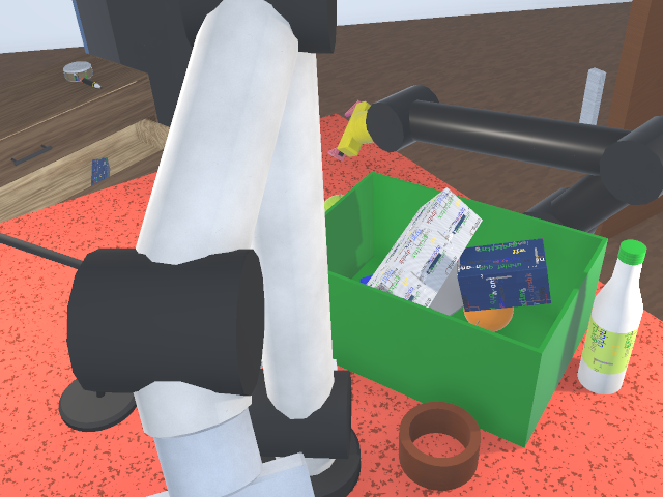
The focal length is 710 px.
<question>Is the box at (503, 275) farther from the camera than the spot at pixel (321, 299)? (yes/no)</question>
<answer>Yes.</answer>
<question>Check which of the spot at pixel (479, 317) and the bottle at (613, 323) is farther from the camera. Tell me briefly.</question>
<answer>Farther: the spot at pixel (479, 317)</answer>
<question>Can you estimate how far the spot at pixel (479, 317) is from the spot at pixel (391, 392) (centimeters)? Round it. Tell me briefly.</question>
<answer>The distance is about 18 centimeters.</answer>
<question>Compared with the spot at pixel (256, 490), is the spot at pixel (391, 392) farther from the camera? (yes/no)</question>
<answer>Yes.</answer>
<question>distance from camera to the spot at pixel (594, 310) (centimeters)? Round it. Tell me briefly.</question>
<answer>Roughly 93 centimeters.</answer>
